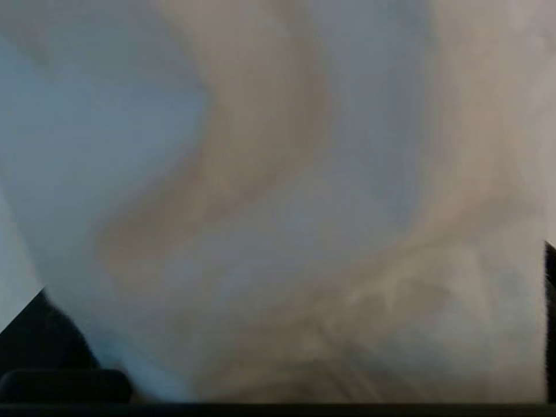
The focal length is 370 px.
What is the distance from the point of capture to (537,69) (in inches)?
9.39

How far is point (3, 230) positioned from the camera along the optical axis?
211 millimetres

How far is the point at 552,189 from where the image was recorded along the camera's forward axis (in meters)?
0.22

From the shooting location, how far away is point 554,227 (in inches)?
8.39

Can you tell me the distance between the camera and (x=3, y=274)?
0.820 feet
